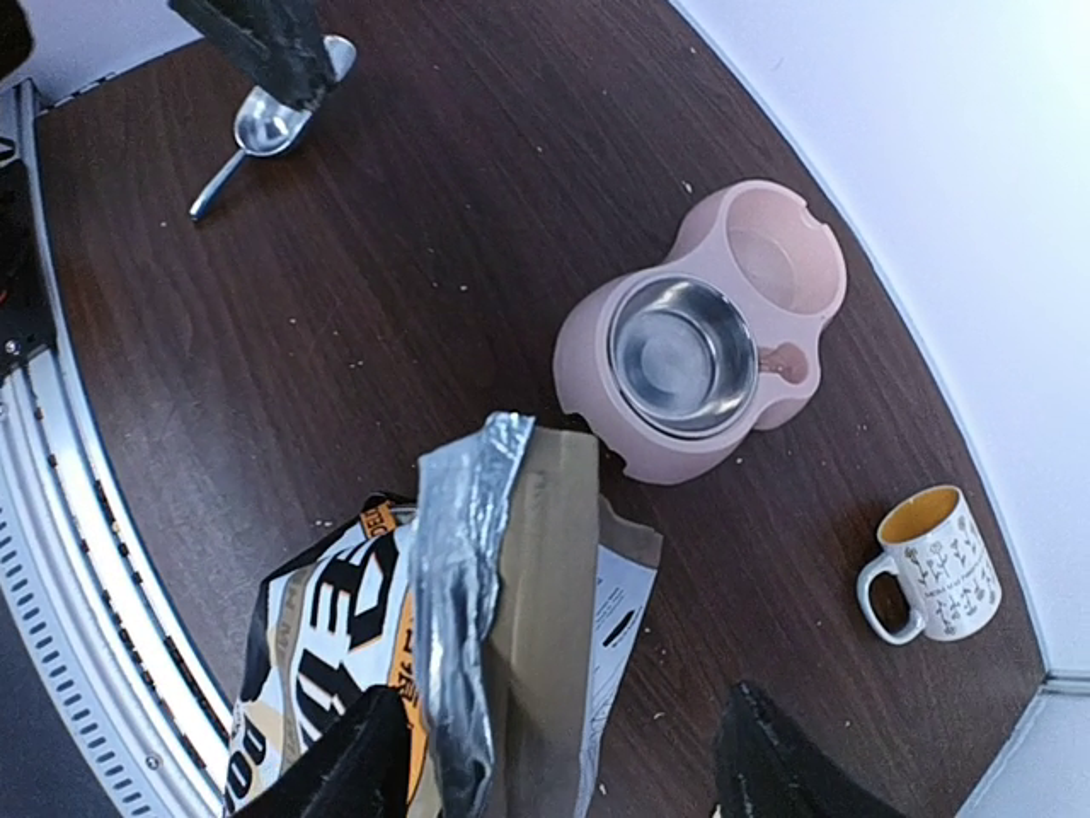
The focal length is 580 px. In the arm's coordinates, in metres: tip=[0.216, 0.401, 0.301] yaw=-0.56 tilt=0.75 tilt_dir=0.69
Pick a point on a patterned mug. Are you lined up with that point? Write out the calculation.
Patterned mug: at (937, 558)
Spot straight below the gripper: (556, 710)
Error right in the picture ≈ 0.386 m
Error up in the picture ≈ 0.012 m
Picture right, in the arm's axes = (cos(yaw), sin(yaw)) = (cos(-0.56), sin(-0.56)) = (0.847, -0.531)
Picture up, in the arm's axes = (-sin(yaw), cos(yaw)) = (0.531, 0.847)
Move = error right * picture right + error up * picture up = 0.386 * (0.847, -0.531) + 0.012 * (0.531, 0.847) = (0.333, -0.195) m
New position = tip + move = (0.216, 0.401) + (0.333, -0.195) = (0.549, 0.206) m
Distance to move = sqrt(0.333^2 + (-0.195)^2) = 0.386 m
Lined up (within 0.02 m)? 0.386 >= 0.02, so no
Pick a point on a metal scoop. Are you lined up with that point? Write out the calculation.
Metal scoop: at (269, 126)
Spot straight below the gripper: (556, 710)
Error right in the picture ≈ -0.154 m
Error up in the picture ≈ 0.339 m
Picture right, in the arm's axes = (cos(yaw), sin(yaw)) = (cos(-0.56), sin(-0.56)) = (0.847, -0.531)
Picture up, in the arm's axes = (-sin(yaw), cos(yaw)) = (0.531, 0.847)
Move = error right * picture right + error up * picture up = -0.154 * (0.847, -0.531) + 0.339 * (0.531, 0.847) = (0.050, 0.369) m
New position = tip + move = (0.216, 0.401) + (0.050, 0.369) = (0.266, 0.770) m
Distance to move = sqrt(0.050^2 + 0.369^2) = 0.372 m
Lined up (within 0.02 m)? 0.372 >= 0.02, so no
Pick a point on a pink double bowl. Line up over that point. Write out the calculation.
Pink double bowl: at (690, 353)
Spot straight below the gripper: (556, 710)
Error right in the picture ≈ 0.183 m
Error up in the picture ≈ 0.187 m
Picture right, in the arm's axes = (cos(yaw), sin(yaw)) = (cos(-0.56), sin(-0.56)) = (0.847, -0.531)
Picture up, in the arm's axes = (-sin(yaw), cos(yaw)) = (0.531, 0.847)
Move = error right * picture right + error up * picture up = 0.183 * (0.847, -0.531) + 0.187 * (0.531, 0.847) = (0.254, 0.061) m
New position = tip + move = (0.216, 0.401) + (0.254, 0.061) = (0.470, 0.462) m
Distance to move = sqrt(0.254^2 + 0.061^2) = 0.261 m
Lined up before moving (within 0.02 m)? 0.261 >= 0.02, so no
